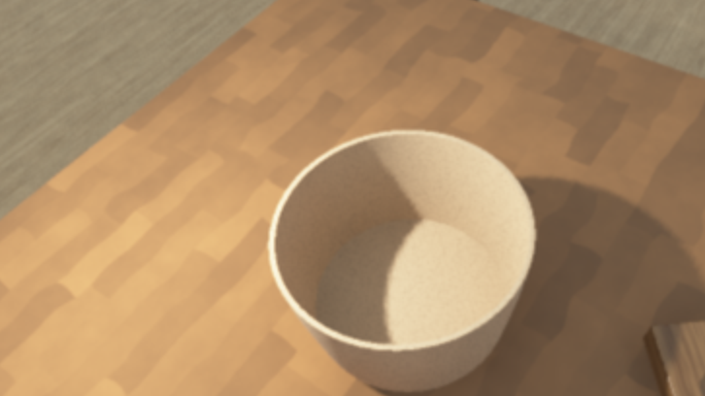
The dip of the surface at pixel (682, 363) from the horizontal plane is 0°.
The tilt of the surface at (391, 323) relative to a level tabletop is 0°.
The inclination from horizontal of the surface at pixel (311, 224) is 85°.
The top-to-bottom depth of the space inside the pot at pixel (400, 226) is 0.120 m.
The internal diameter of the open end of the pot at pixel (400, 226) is 0.211 m.
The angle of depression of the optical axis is 51°.
